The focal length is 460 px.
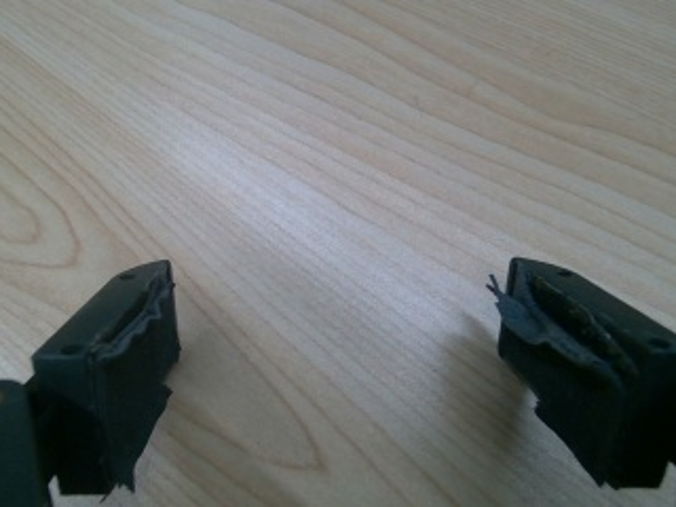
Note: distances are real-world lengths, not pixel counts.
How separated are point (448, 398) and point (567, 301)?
0.038m

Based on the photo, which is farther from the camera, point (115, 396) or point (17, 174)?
point (17, 174)

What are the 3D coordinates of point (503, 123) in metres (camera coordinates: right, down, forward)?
(0.051, -0.040, 0.145)

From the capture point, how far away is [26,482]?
0.143 ft

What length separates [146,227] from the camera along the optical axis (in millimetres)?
117

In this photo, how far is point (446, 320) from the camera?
0.367 ft

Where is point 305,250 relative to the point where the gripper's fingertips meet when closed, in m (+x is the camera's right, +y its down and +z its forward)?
(-0.008, -0.007, 0.005)

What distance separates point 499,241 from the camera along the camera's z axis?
12.4 cm

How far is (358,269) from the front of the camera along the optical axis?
116 millimetres

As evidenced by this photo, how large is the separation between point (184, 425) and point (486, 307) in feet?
0.245

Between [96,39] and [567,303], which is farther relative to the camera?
[96,39]

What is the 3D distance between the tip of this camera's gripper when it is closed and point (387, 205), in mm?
27

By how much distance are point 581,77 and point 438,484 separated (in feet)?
0.449

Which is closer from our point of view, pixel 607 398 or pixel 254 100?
pixel 607 398

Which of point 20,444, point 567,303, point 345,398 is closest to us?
point 20,444

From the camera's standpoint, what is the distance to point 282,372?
0.331 ft

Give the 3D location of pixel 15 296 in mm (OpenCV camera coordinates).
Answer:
(-76, 10, 102)

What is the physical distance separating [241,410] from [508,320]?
0.182 ft

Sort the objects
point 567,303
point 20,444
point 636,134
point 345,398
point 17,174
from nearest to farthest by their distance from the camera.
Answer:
point 20,444 → point 567,303 → point 345,398 → point 17,174 → point 636,134

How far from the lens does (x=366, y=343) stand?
0.107m

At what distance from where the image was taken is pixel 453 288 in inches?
4.57

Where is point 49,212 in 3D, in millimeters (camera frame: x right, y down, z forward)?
(-77, -11, 116)

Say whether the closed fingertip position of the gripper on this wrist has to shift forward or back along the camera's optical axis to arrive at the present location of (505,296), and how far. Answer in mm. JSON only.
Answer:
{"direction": "back", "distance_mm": 20}

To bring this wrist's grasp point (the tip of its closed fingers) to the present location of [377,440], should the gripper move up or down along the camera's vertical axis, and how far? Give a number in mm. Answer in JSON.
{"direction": "down", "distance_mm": 33}

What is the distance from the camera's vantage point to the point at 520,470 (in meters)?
0.097

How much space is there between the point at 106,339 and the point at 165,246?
5.5 cm
